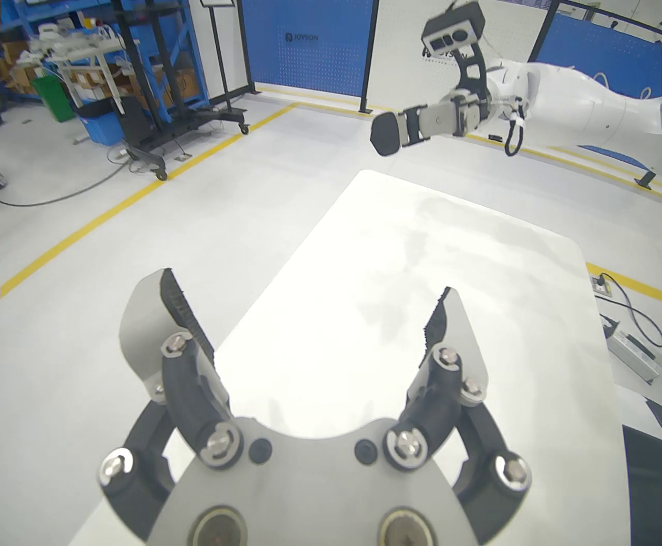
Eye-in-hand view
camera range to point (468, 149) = 2.339 m
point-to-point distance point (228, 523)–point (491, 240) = 0.678 m
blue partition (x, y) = (311, 57)
